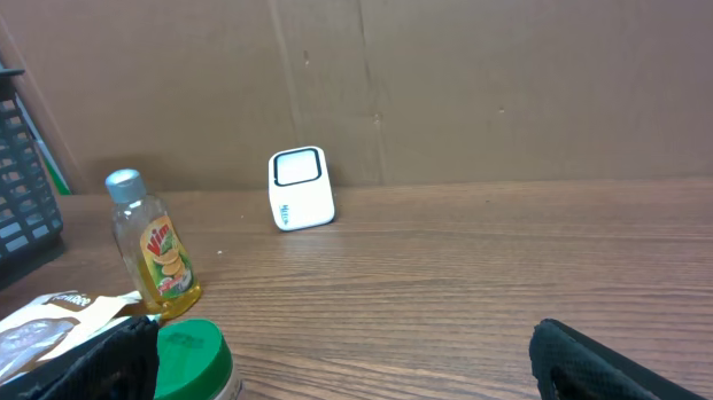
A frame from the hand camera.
Q: So how far away from us is the spot at pixel (429, 265) in this picture, in cm? Format: JSON
A: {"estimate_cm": 42.7}
Q: How far is the spot at pixel (505, 143) to the spot at pixel (30, 157), in cm? Format: JSON
A: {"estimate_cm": 71.6}
Q: Tell me how far into the scene the spot at pixel (505, 143) sits, measured from the camera. Give it in cm. Format: JSON
A: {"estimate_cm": 56.6}
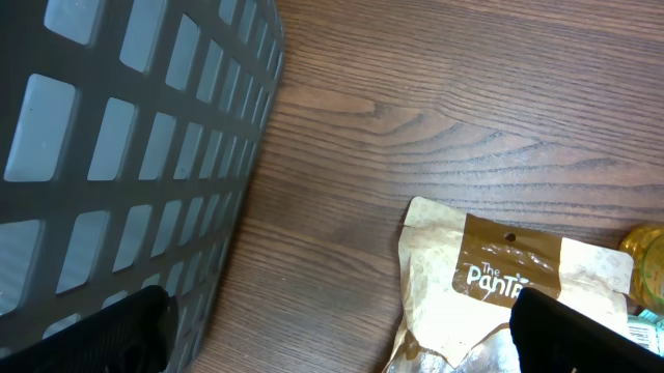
Q: So how far away from us is the spot at pixel (242, 347) in this picture, in cm? Format: JSON
A: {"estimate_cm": 29.9}
Q: How far is the spot at pixel (337, 233) to the spot at pixel (575, 221), in cm? Format: JSON
A: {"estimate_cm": 18.4}
Q: Tell me how far into the scene the spot at pixel (177, 110) sits, measured from the camera. Give it in cm. Format: JSON
A: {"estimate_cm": 15.3}
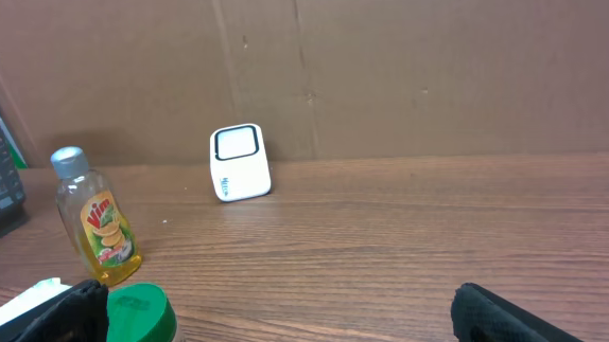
Q: So how far away from us is the spot at pixel (1, 233) in this picture, in cm? Format: JSON
A: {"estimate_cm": 54.7}
Q: How far is the spot at pixel (608, 16) to the spot at pixel (514, 287), in cm? Format: JSON
A: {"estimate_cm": 38.8}
Q: Tell me how far into the scene the spot at pixel (608, 16) sits, measured from the camera. Give it in cm. Format: JSON
A: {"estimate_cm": 45.9}
